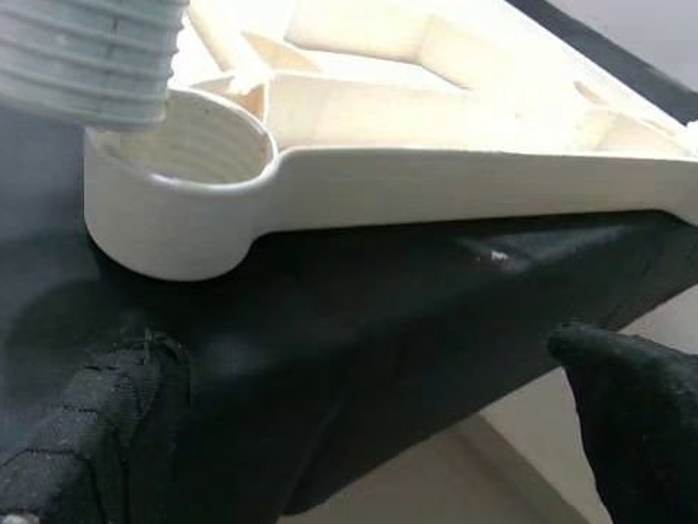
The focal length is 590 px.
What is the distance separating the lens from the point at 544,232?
12.46 inches

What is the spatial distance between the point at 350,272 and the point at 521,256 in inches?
4.08

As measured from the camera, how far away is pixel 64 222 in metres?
0.185

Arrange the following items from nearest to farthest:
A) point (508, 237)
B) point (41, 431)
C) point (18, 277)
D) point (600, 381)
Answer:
point (41, 431) < point (600, 381) < point (18, 277) < point (508, 237)

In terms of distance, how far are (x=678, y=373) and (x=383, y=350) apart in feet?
0.456

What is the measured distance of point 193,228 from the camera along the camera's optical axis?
0.557 feet

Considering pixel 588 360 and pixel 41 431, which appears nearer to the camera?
pixel 41 431

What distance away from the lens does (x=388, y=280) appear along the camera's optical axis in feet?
0.766

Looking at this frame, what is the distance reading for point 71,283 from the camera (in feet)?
0.551

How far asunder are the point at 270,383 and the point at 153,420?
3.82 inches

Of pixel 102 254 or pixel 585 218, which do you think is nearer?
pixel 102 254

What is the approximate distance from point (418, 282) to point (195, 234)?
102mm

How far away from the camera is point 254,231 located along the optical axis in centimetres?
19.5

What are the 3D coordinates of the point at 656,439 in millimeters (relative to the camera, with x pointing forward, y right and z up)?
(78, 41, -24)

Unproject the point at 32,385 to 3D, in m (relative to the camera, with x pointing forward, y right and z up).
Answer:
(0.140, -0.078, -0.030)

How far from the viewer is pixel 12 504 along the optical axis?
56 millimetres

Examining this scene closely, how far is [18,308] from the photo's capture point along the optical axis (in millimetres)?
155

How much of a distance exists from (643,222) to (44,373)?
0.345 metres

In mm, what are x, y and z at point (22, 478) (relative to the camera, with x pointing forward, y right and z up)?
(59, -35, -23)

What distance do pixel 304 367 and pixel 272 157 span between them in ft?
0.217

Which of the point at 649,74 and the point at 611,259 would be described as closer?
the point at 611,259

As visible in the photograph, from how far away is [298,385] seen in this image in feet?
0.606

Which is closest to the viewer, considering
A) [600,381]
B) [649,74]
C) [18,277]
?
[600,381]
